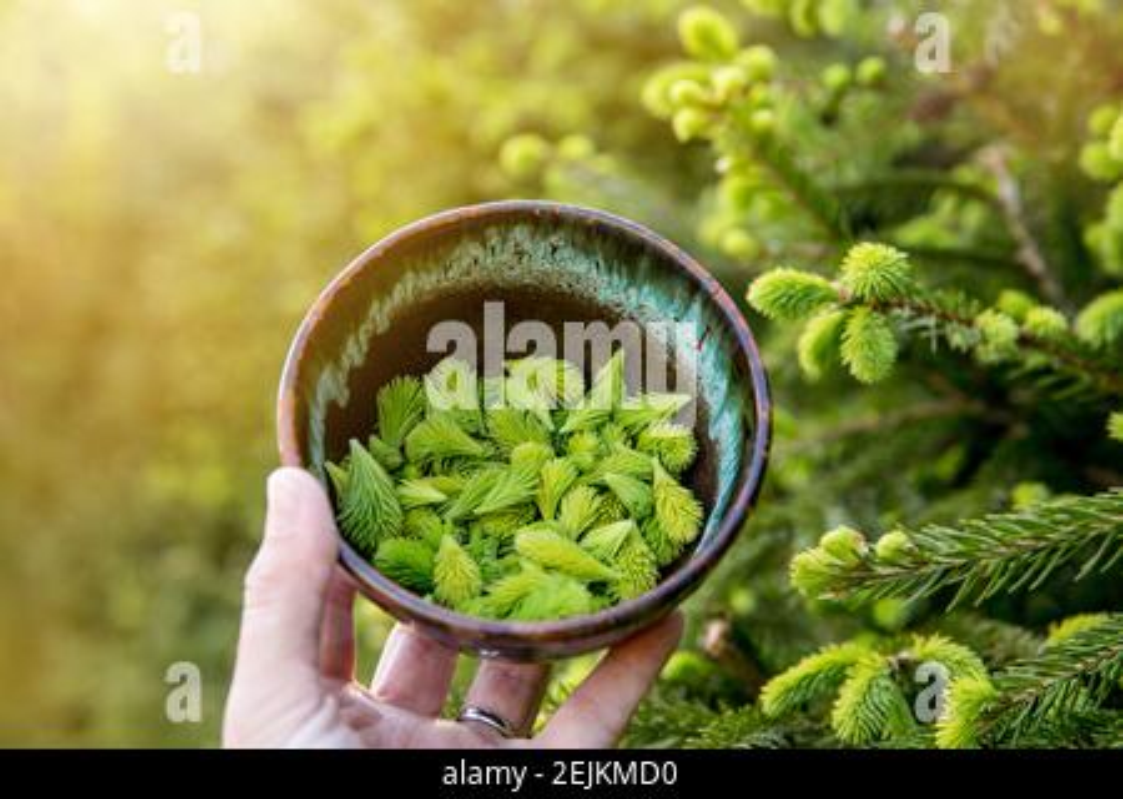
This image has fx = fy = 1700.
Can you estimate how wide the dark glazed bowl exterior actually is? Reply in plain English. The span of the dark glazed bowl exterior from edge to edge is 12.7 cm.
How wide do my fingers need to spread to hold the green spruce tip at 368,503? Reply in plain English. To grasp the green spruce tip at 368,503, the gripper must open about 1.4 cm.
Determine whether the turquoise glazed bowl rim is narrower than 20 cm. Yes
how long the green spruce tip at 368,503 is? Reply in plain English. The real-world length of the green spruce tip at 368,503 comes to approximately 2.9 cm.
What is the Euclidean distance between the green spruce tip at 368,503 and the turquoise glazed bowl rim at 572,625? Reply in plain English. The distance of the green spruce tip at 368,503 from the turquoise glazed bowl rim at 572,625 is about 7.1 cm.
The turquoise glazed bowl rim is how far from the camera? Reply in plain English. The distance from the camera to the turquoise glazed bowl rim is 40.1 cm.
